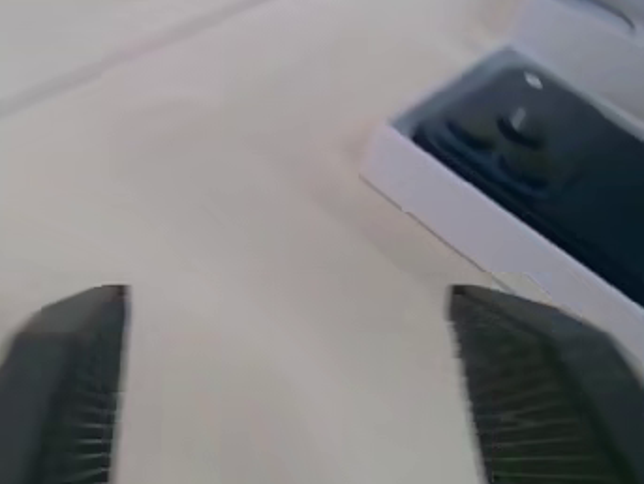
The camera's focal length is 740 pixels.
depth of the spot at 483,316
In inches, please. About 3.8 in
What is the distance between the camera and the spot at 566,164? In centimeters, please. About 23.3 cm
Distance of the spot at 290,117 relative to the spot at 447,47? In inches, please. About 3.9 in
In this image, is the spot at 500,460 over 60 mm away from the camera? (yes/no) Yes
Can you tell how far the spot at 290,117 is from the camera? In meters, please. About 0.245 m
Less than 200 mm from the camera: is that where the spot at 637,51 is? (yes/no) No
